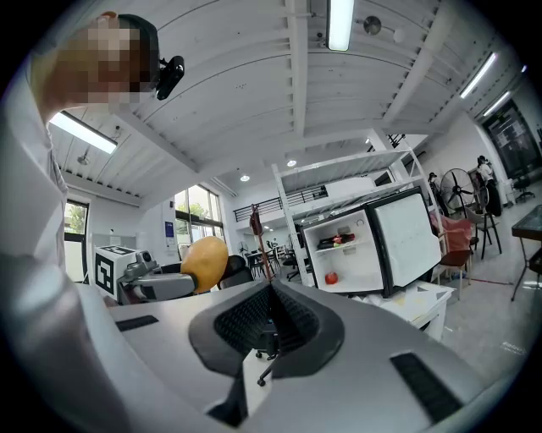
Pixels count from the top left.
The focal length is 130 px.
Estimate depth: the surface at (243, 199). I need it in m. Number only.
7.06
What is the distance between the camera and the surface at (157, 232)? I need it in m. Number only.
2.62
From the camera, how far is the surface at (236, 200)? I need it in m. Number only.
7.14
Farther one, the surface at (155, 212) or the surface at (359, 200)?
surface at (155, 212)
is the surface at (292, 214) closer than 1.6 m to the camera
Yep.
